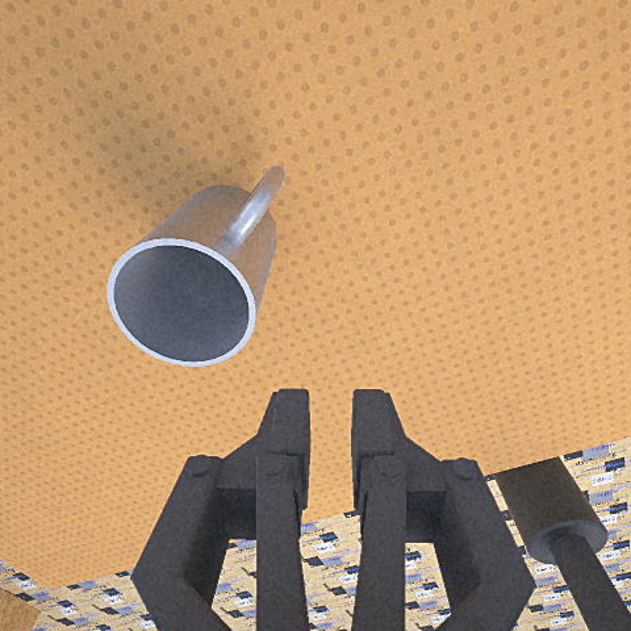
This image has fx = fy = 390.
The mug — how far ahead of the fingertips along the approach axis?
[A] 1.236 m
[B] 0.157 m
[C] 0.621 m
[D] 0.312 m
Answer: B
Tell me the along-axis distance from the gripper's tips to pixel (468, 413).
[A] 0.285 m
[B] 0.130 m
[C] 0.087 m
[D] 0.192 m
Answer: D
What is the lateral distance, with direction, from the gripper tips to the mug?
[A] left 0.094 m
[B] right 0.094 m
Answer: A
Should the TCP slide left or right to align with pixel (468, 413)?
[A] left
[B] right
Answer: B
